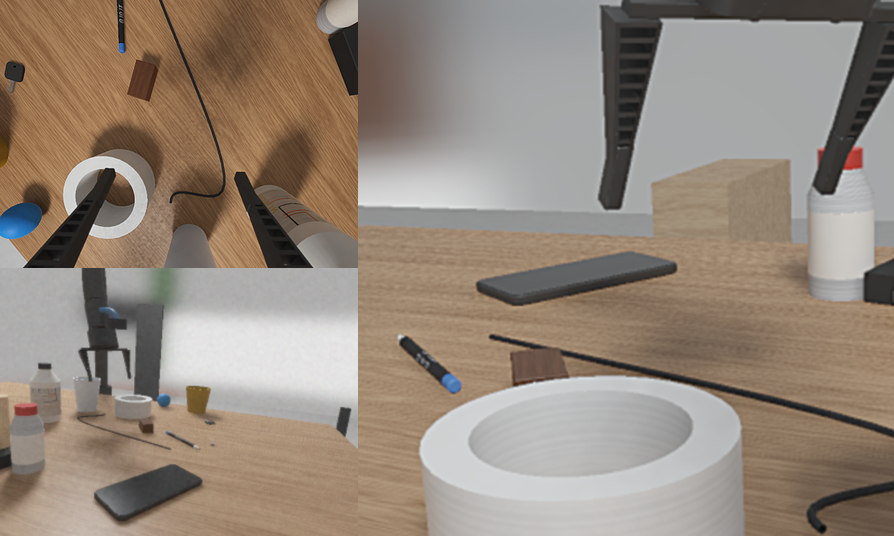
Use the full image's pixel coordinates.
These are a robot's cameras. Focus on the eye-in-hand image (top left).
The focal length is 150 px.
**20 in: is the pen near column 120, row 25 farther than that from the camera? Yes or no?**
no

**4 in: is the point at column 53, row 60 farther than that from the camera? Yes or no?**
yes

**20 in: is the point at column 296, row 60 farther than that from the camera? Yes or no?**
no

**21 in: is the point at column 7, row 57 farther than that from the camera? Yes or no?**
no

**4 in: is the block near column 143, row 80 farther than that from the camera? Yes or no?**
yes

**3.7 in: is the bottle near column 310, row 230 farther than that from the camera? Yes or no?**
yes

